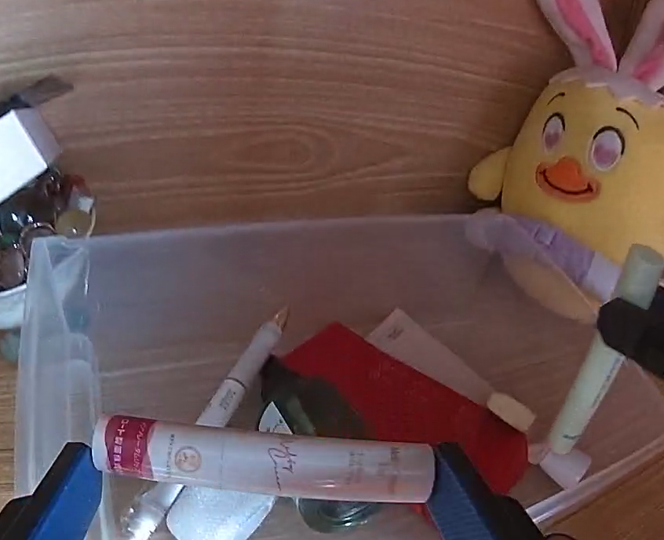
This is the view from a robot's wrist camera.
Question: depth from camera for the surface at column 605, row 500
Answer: About 8.5 inches.

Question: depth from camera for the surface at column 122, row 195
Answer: About 11.2 inches.

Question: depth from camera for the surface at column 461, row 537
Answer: About 3.3 inches.

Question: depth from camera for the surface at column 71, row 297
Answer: About 7.6 inches.

